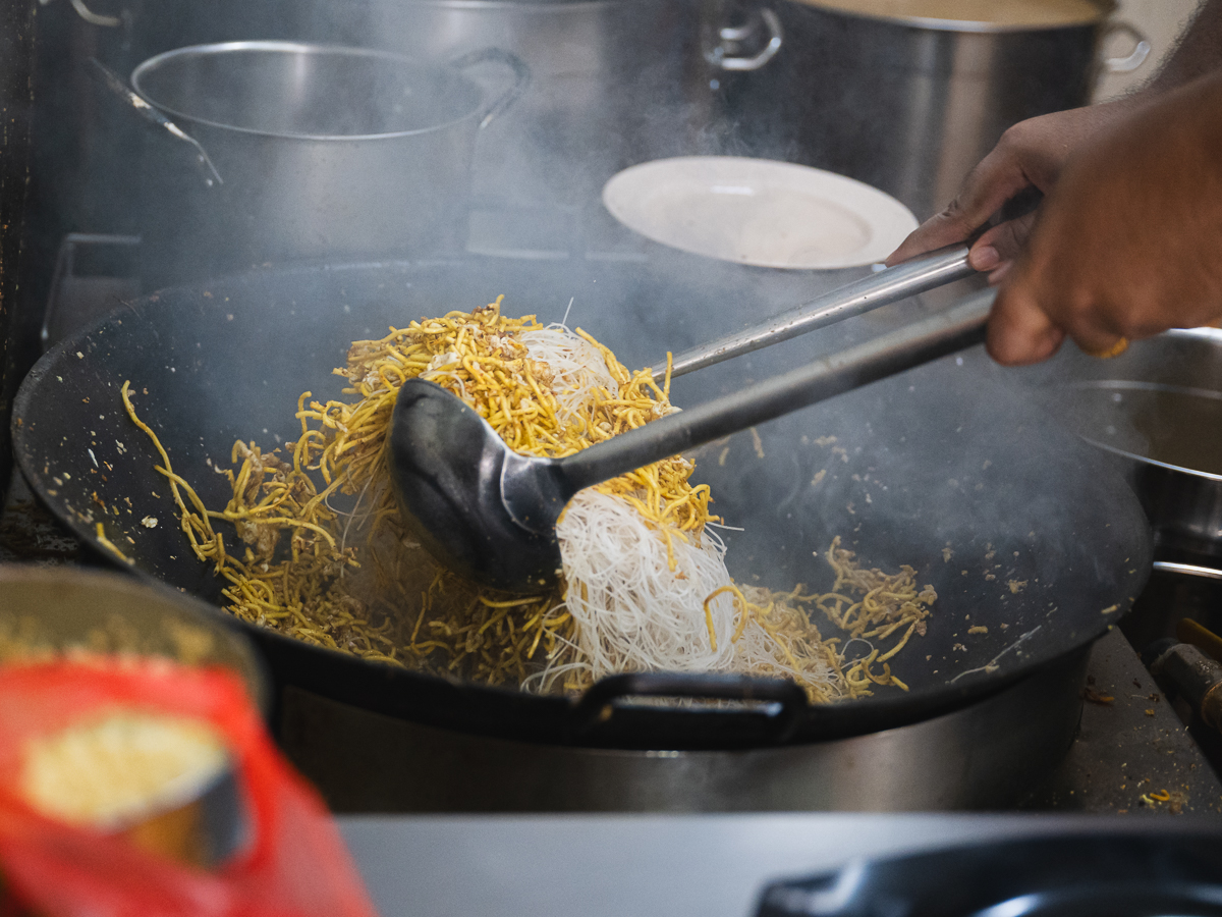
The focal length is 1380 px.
(1) Can you estimate how long the white plate is?
A: 41.7 cm B: 27.1 cm
Solution: B
(2) What depth would a depth sensor at the camera report for the stainless steel pot at [308, 152]?
A: 93.9 cm B: 63.6 cm
Solution: A
(3) I want to know how far the stainless steel pot at [308, 152] is from the white plate at [759, 213].
A: 93.7 cm B: 43.9 cm C: 20.5 cm D: 200.1 cm
Solution: B
